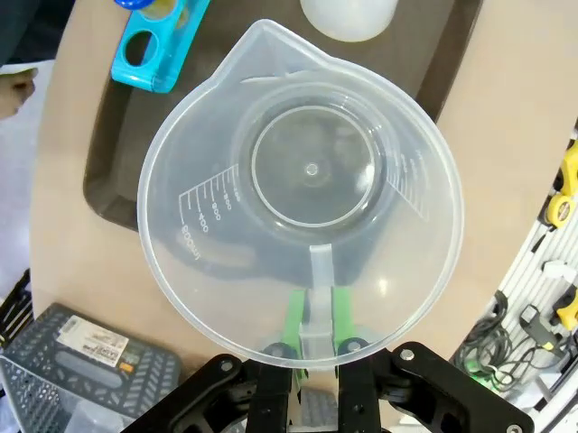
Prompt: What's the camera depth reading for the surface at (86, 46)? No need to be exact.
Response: approximately 10 inches

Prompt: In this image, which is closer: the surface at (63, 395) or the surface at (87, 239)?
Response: the surface at (87, 239)

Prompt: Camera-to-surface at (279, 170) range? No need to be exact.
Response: approximately 7 inches

